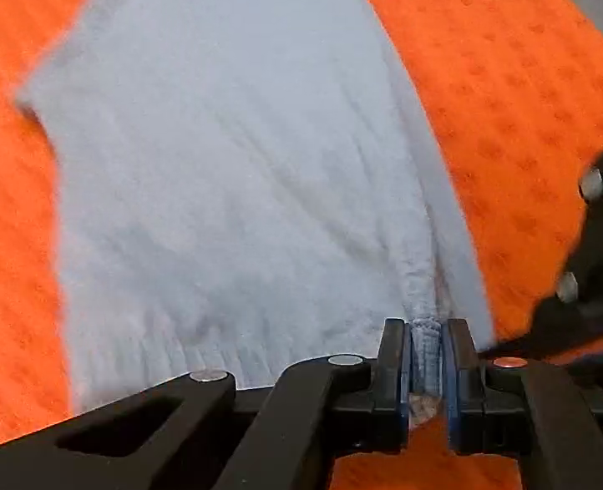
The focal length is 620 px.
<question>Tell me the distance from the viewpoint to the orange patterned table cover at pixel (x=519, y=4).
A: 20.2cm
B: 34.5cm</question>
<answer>B</answer>
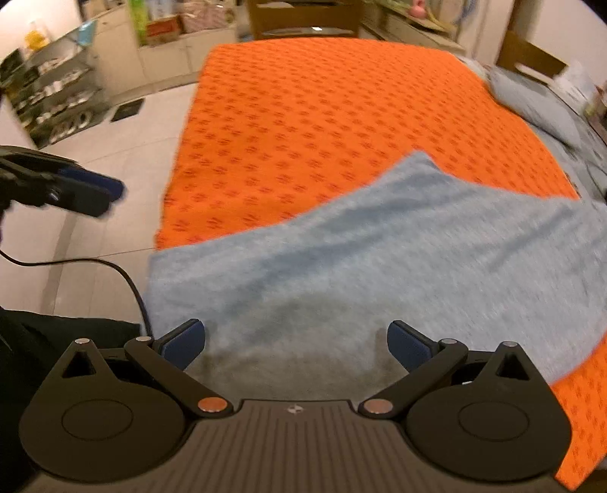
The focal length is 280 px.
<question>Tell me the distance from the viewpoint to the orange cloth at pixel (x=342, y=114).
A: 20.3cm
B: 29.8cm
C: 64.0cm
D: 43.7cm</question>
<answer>B</answer>
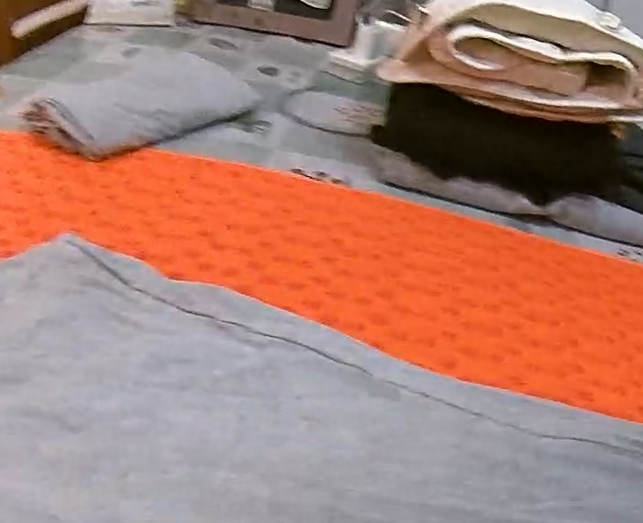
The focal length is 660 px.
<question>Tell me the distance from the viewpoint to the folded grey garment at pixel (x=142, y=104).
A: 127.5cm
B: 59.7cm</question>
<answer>B</answer>
